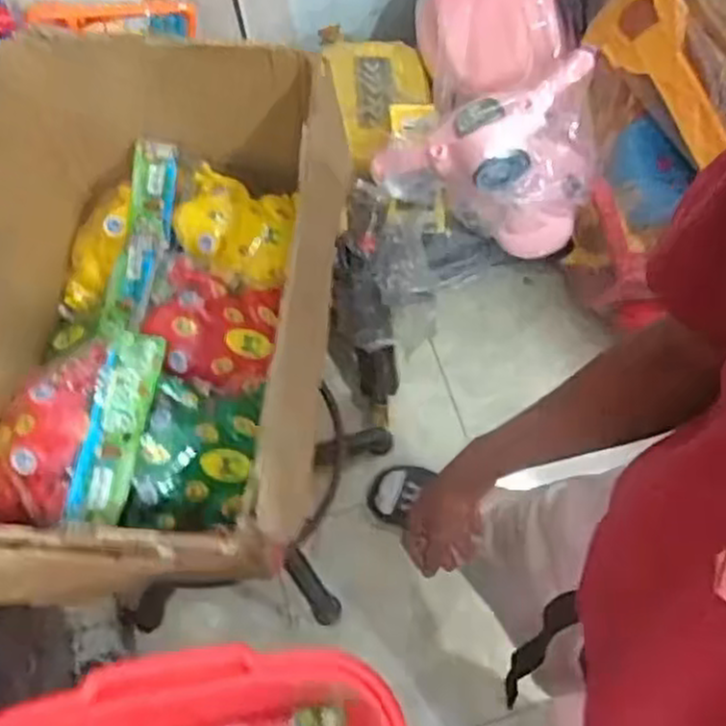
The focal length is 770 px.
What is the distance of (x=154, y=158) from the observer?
84.9 cm

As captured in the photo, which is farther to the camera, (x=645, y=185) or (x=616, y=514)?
(x=645, y=185)

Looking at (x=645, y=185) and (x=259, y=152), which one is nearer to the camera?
(x=259, y=152)

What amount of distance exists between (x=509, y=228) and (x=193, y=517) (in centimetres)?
74.2

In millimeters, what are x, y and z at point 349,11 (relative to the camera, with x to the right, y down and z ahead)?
(-27, -730, 1515)

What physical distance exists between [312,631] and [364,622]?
9.2cm

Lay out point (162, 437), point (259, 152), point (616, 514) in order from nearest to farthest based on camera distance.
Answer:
point (616, 514) → point (162, 437) → point (259, 152)

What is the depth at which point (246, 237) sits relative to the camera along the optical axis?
850 millimetres

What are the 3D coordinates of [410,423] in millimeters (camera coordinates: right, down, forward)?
(91, 105, 1427)

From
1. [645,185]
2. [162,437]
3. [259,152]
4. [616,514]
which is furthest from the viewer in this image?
[645,185]

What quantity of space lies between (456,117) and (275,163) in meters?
0.326

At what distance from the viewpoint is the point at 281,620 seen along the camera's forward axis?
1374mm

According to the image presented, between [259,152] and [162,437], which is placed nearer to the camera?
[162,437]

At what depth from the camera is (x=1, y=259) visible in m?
0.846

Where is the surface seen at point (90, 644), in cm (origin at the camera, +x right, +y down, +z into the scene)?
(-41.1, 42.2, 126.6)

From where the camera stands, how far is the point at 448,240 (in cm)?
134.1

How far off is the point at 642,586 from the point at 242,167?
0.670m

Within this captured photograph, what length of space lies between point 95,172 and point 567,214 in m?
0.747

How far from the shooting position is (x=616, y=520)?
0.399 m

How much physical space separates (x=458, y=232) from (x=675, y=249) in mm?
990

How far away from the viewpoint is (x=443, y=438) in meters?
1.436

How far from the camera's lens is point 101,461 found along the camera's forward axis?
0.699 metres

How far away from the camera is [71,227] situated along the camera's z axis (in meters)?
0.878
